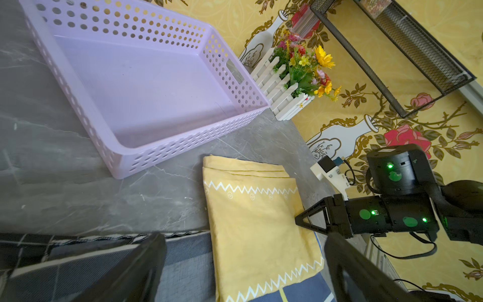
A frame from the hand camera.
What's the distance from the claw tips to the pillowcase @ (x=255, y=235), in millimeters? Tell me briefly.
=> Around 208 mm to the pillowcase @ (x=255, y=235).
